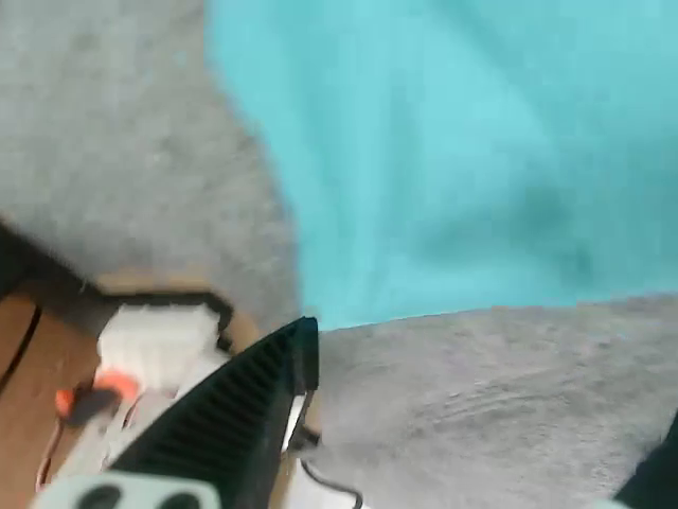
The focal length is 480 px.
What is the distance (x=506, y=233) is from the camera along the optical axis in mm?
147

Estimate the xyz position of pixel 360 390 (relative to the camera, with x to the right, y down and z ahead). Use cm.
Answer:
(0.6, 6.4, 22.6)

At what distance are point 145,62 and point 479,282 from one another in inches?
4.84

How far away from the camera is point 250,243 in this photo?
0.579ft

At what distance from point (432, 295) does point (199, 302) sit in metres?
0.103

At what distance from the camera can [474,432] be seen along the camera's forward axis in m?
0.228

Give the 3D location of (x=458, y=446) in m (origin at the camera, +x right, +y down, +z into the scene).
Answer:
(0.055, 0.096, 0.240)

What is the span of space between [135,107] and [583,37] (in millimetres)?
125

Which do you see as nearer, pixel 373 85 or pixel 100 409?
pixel 373 85

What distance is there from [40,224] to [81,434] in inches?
4.49

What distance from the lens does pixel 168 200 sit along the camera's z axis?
17.3cm

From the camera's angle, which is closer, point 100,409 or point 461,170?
point 461,170

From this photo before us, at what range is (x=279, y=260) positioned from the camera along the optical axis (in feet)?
0.587

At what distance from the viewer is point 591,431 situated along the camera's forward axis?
0.206 m

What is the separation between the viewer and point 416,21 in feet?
0.368

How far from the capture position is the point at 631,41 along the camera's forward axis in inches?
4.09

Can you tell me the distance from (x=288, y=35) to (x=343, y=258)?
76 mm

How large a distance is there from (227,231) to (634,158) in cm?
13.0

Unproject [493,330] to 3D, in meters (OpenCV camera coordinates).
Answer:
(0.053, 0.028, 0.176)

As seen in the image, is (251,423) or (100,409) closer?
(251,423)

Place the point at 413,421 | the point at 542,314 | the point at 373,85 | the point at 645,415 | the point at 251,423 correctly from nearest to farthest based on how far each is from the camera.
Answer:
the point at 251,423 < the point at 373,85 < the point at 542,314 < the point at 645,415 < the point at 413,421

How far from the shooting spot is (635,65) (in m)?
0.107

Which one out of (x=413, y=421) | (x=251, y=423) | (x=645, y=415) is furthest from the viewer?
(x=413, y=421)
